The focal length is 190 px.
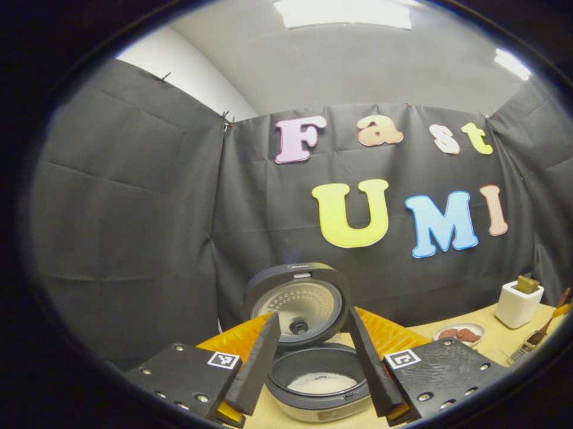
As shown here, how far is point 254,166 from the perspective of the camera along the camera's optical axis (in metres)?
0.97

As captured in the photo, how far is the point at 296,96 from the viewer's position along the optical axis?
79.96 inches

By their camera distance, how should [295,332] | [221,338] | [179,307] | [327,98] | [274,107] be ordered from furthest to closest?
[274,107] > [327,98] > [179,307] > [295,332] > [221,338]

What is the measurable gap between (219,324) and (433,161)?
4.791ft

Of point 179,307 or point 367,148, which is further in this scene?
point 367,148

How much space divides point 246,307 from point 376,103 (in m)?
1.27

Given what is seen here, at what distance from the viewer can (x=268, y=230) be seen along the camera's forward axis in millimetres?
851

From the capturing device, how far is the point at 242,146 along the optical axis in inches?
40.94

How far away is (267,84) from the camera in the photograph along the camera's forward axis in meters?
1.89

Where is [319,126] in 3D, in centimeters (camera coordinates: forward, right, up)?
(91.9, 16.1, 54.1)

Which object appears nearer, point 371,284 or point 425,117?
point 371,284

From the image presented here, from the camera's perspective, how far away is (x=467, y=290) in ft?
1.62

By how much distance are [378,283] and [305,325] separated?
430mm

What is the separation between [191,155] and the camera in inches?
33.63

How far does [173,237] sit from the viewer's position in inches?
27.66

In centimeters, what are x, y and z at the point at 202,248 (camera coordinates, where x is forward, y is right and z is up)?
(83.7, -40.4, -17.9)

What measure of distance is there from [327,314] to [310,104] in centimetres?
259.4

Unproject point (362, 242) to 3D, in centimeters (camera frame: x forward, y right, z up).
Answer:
(71.3, 30.3, -13.1)

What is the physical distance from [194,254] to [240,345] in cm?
80.0

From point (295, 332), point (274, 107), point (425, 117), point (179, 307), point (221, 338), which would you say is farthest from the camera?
point (274, 107)

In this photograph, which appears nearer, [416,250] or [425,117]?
[416,250]

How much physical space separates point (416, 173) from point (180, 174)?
109.8 centimetres

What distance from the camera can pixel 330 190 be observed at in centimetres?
81.0
